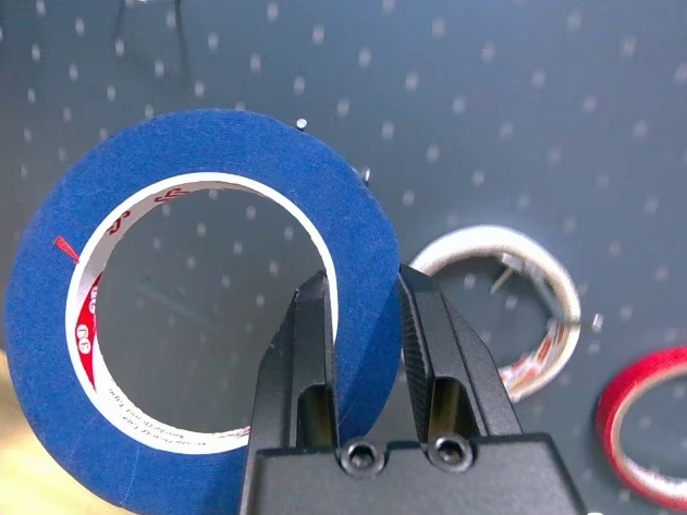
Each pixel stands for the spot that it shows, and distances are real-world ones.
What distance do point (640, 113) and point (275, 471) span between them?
0.239 meters

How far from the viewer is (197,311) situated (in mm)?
300

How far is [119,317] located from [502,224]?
0.269m

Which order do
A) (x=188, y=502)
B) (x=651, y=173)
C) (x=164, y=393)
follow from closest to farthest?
1. (x=188, y=502)
2. (x=651, y=173)
3. (x=164, y=393)

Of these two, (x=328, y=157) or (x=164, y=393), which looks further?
(x=164, y=393)

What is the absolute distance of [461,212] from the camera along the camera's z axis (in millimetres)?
244

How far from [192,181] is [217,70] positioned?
5.86 inches

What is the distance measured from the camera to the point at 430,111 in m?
0.230

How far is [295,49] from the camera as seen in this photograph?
0.762 ft

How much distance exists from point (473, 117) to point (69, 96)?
0.812ft

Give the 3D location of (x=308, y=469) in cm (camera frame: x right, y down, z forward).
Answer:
(-0.5, 3.1, 6.1)

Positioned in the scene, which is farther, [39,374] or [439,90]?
[439,90]

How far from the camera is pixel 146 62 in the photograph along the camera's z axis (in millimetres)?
250

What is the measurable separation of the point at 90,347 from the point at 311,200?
0.081 metres

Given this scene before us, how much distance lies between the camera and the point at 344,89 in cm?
23.4

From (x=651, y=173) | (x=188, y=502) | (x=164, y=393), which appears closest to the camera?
(x=188, y=502)

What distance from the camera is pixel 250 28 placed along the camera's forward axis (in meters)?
0.232

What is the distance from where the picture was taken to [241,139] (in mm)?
123

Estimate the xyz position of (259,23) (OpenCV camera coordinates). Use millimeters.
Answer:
(-46, -127, 231)

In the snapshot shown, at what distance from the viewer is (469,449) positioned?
6.2cm

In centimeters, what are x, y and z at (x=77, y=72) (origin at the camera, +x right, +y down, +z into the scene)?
(-16.4, -11.4, 26.0)

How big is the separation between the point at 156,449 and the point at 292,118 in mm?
186

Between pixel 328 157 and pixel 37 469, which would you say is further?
pixel 37 469
